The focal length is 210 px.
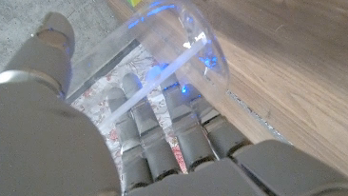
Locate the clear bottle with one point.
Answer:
[173, 39]

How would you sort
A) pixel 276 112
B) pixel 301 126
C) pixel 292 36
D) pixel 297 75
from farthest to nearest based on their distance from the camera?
pixel 276 112, pixel 301 126, pixel 297 75, pixel 292 36

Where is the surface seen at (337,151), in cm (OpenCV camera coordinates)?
(14.8, 4.6, 19.7)

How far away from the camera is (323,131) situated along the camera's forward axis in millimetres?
197

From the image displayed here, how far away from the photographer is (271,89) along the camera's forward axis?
0.739ft

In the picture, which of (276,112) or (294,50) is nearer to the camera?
(294,50)

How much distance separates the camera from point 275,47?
0.595 feet

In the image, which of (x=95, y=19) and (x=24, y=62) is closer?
(x=24, y=62)

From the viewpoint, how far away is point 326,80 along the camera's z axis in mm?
157

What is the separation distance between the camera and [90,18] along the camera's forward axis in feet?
2.85

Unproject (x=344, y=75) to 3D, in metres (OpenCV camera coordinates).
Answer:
(0.107, -0.012, 0.142)

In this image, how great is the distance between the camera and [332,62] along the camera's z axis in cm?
14.4

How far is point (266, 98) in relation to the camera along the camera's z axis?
24.8 centimetres

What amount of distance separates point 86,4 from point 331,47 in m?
0.87

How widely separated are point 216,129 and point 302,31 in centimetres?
8.7

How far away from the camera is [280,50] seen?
179mm

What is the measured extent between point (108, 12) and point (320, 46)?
0.89 metres

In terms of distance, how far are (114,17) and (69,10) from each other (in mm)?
182
